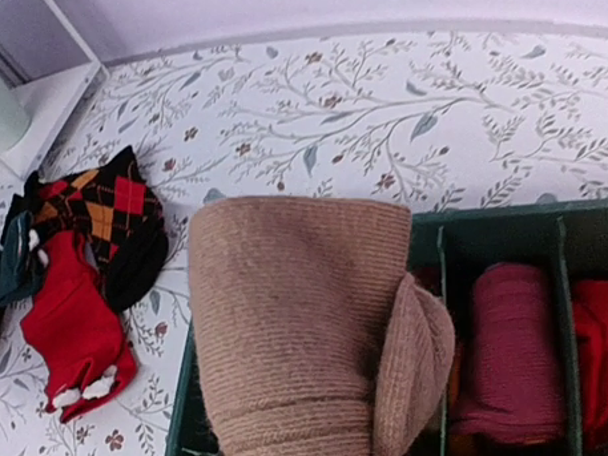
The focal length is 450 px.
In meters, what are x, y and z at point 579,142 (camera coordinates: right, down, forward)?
(0.207, -0.063, 0.294)

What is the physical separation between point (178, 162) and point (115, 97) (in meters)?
0.202

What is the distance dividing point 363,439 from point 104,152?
488 mm

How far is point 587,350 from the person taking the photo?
17.9cm

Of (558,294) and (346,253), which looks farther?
(558,294)

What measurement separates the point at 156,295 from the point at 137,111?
0.843ft

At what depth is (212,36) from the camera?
1.762ft

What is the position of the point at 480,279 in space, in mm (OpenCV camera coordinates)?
(87, 26, 212)

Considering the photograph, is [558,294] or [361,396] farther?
[558,294]

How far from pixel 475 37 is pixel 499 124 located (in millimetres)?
117

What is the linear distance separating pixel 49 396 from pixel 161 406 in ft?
0.341

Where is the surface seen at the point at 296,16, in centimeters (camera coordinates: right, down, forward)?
(-0.9, -24.1, 48.0)

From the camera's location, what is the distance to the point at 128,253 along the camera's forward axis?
0.325m

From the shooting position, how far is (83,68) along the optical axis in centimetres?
55.0

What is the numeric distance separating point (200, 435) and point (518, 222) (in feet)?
0.607

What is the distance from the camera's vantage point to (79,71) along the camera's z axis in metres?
0.551

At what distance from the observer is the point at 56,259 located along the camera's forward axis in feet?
1.265

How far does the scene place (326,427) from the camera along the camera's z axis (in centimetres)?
6.9

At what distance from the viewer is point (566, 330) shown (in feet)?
0.581

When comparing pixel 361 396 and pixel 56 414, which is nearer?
pixel 361 396

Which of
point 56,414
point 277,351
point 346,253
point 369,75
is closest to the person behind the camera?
point 277,351

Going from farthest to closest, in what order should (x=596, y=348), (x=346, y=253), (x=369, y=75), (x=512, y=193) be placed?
(x=369, y=75), (x=512, y=193), (x=596, y=348), (x=346, y=253)

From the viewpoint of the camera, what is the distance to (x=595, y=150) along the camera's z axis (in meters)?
0.286
